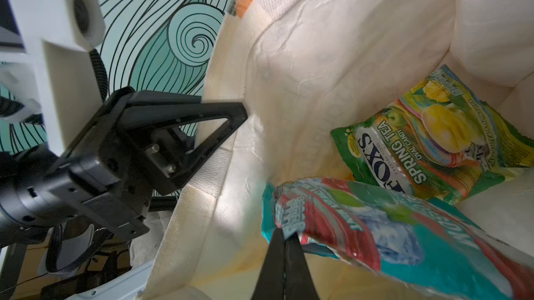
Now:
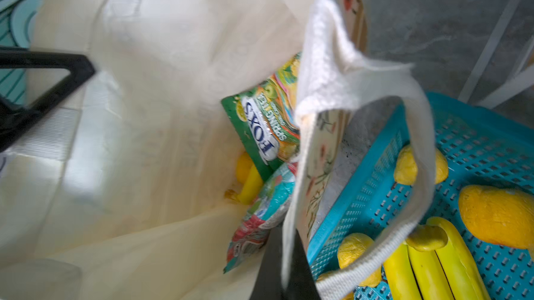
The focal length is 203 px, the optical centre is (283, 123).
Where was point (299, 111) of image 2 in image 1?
moved
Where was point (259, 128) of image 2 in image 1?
[382, 164]
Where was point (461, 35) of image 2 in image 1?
out of view
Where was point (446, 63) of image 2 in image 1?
out of view
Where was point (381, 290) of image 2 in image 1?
out of view
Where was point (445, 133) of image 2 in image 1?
out of view
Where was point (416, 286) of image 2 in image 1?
out of view
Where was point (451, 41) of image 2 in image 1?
out of view
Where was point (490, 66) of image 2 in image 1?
out of view
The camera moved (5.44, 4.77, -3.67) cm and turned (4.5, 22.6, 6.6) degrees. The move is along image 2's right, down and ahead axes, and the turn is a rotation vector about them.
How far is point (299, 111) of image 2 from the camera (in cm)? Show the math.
Same point in image 1: it moved, so can't triangulate
Estimated depth ≈ 7.3 cm
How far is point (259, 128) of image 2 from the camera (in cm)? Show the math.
Same point in image 1: (382, 164)
Lens distortion: small
With the camera's turn undone = (382, 164) rotated by (-4.5, -22.6, -6.6) degrees = (300, 169)
Shift in x = 300 − 259 = 41 px
Pixels from centre = 300 − 283 = 17 px
Depth = (focal length × move right − pixels from centre × move ahead) ÷ shift = (203 × 5.44 − 17 × (-3.67)) ÷ 41 = (1104.32 − (-62.39)) ÷ 41 = 1166.71 ÷ 41 = 28.5 cm
